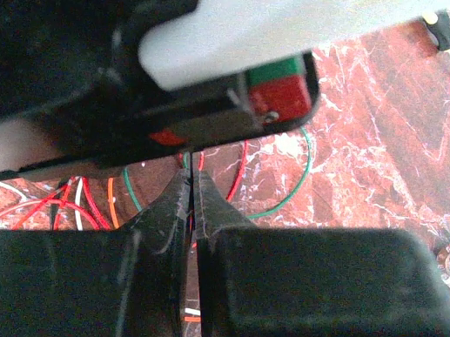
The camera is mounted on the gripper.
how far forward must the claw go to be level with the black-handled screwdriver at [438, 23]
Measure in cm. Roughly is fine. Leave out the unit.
21
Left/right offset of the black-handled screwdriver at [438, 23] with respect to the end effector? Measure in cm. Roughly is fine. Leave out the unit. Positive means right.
+24
